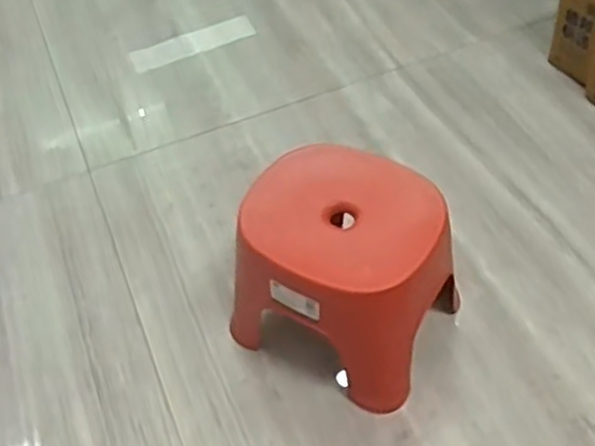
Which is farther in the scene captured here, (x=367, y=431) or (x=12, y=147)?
(x=12, y=147)

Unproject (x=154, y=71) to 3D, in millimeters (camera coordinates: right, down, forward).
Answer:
(-255, -270, 1295)

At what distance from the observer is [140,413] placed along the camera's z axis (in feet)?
2.805

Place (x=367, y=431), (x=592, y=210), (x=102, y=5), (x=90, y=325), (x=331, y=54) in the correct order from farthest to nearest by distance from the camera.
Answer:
(x=102, y=5) → (x=331, y=54) → (x=592, y=210) → (x=90, y=325) → (x=367, y=431)

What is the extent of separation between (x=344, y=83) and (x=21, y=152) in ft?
1.797

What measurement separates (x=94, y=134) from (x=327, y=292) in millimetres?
614

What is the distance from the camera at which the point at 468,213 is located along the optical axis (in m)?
1.029

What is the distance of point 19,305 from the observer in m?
0.965

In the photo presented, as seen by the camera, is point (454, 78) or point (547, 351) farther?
point (454, 78)

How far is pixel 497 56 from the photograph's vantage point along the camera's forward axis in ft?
4.185

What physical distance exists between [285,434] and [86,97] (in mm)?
718

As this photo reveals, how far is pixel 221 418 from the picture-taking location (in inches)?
33.08

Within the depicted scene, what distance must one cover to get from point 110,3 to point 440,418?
1066mm

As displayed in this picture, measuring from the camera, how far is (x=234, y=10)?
1.414 meters

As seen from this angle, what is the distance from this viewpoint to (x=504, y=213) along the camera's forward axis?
1.029 meters

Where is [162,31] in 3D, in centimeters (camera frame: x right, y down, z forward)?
(-25.7, -36.4, 138.1)

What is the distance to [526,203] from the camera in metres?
1.040

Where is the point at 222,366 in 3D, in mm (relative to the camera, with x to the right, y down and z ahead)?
(-91, 176, 886)

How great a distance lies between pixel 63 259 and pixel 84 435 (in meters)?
0.275

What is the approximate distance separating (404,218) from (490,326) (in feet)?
0.723

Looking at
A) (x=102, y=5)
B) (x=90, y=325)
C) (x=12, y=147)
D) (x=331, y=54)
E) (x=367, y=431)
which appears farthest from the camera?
(x=102, y=5)

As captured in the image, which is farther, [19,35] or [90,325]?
[19,35]

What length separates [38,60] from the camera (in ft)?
4.379
